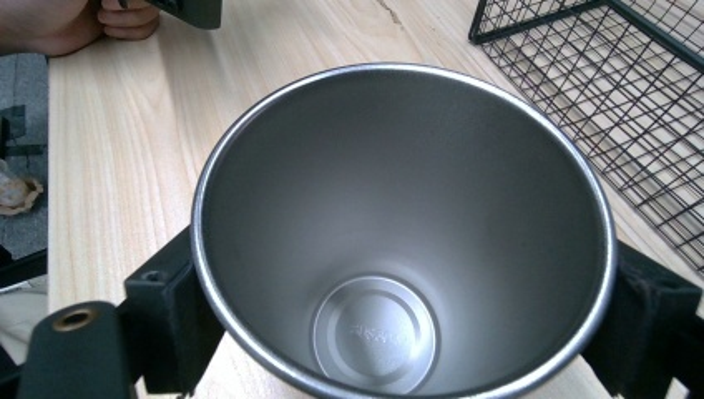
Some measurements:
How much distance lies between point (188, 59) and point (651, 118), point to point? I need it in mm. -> 328
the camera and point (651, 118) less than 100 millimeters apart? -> No
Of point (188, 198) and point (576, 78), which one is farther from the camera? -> point (576, 78)
